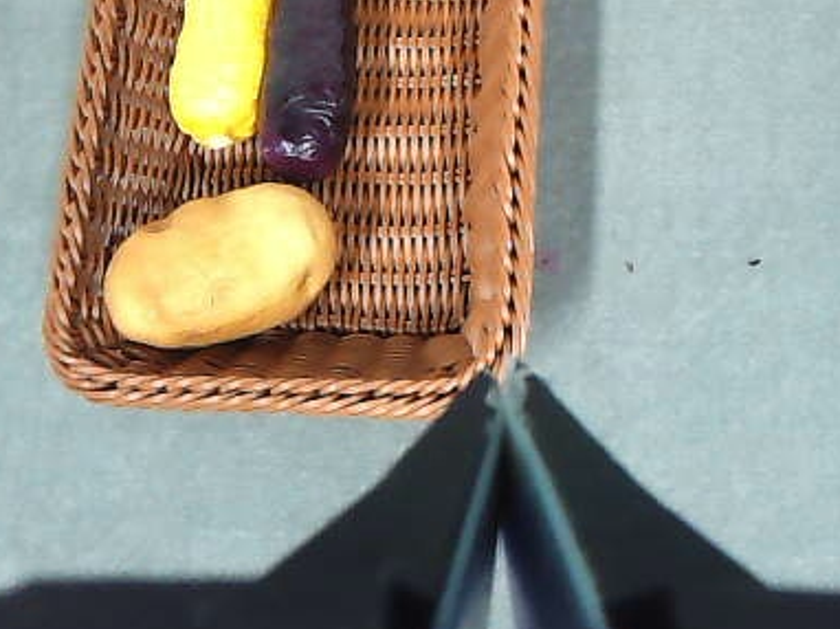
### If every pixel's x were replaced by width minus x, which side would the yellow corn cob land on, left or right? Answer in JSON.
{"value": "right"}

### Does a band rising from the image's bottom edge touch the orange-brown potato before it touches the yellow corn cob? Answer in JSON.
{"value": "yes"}

